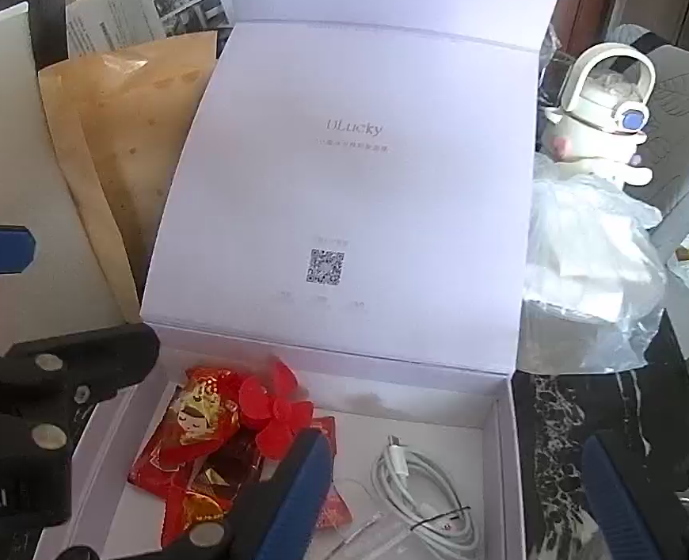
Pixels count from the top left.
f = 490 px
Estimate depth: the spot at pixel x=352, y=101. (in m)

0.30 m

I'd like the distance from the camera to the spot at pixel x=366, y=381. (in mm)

277 mm

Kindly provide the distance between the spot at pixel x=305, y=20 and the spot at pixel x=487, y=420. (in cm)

30 cm

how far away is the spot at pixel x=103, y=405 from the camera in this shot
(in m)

0.24 m

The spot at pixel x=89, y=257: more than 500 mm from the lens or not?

no

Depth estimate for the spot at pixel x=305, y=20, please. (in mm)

319 mm

